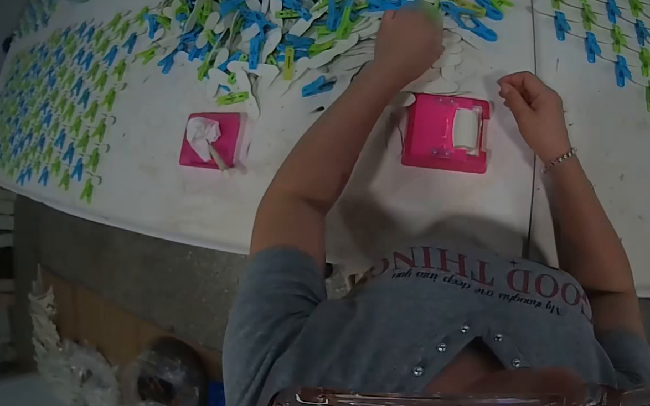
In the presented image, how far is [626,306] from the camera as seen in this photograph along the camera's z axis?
25.7 centimetres

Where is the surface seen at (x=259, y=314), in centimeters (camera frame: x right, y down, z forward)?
(-5.2, 8.3, 24.6)

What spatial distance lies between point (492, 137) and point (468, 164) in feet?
0.21

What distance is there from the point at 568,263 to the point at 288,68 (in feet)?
1.59

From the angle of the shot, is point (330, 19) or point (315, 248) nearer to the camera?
point (315, 248)

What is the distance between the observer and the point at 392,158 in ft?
1.52

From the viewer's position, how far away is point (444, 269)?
27.7 centimetres

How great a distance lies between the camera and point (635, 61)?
1.111ft

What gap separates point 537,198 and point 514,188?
0.118ft

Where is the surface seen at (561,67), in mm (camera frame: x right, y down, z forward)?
(337, -205, 383)

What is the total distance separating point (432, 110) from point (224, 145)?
12.88 inches

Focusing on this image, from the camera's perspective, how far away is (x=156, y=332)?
1500 mm

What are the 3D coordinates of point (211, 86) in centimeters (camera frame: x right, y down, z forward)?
(-20.5, -19.7, 54.8)

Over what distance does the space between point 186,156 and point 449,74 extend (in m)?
0.45

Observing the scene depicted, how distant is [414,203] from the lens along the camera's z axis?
0.45 m

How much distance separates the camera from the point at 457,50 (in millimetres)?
446

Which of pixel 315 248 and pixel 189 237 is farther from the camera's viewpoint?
pixel 189 237

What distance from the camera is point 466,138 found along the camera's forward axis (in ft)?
1.33

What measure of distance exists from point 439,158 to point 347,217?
14.8cm

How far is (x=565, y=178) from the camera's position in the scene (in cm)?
32.2
